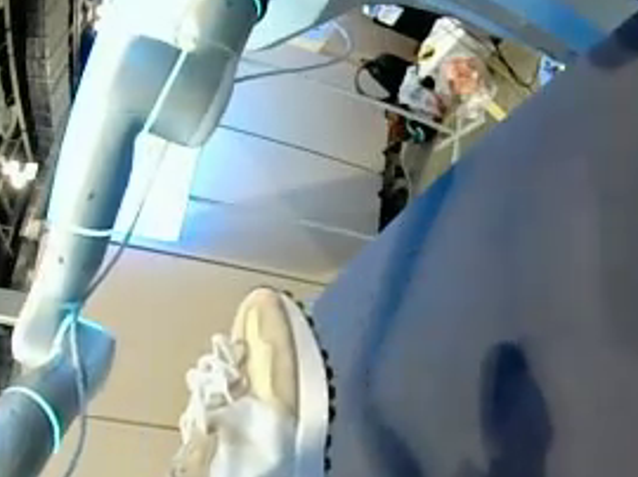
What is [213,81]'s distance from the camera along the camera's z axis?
0.639 metres

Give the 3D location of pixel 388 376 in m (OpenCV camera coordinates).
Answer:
(0.114, 0.231, 0.810)

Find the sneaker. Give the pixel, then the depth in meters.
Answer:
(270, 438), 0.331 meters

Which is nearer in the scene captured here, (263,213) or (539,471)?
(539,471)

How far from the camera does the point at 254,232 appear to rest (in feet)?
8.579

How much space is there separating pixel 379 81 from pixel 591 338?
275.4 centimetres

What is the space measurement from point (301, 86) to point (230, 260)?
1170mm

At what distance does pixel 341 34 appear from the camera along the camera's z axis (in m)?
2.967

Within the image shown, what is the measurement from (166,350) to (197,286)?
1.116ft

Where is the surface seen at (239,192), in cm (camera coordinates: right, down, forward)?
(-42.8, -25.2, 265.2)

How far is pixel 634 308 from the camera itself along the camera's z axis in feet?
1.226

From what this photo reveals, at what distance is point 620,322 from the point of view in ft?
1.261

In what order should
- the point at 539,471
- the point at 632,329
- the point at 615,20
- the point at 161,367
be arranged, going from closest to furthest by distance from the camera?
the point at 632,329
the point at 539,471
the point at 615,20
the point at 161,367

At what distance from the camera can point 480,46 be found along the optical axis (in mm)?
2307

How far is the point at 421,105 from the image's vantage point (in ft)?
8.883

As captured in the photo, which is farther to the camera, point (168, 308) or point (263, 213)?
point (263, 213)

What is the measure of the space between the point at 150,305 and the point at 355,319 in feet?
5.265

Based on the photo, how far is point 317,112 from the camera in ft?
9.766
